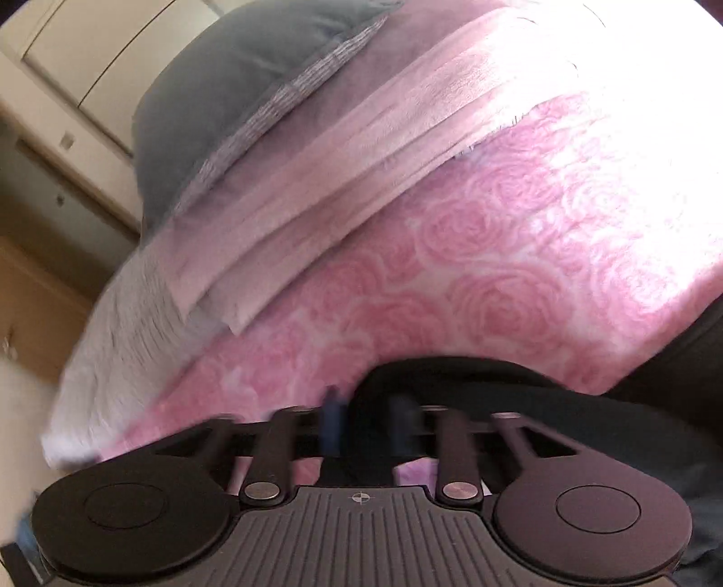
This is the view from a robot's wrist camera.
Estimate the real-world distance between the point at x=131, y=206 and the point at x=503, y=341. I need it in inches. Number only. 86.6
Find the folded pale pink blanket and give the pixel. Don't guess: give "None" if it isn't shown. x=362, y=149
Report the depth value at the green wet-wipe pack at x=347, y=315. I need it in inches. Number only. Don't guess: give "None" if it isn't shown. None
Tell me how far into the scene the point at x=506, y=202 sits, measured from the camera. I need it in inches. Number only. 15.9
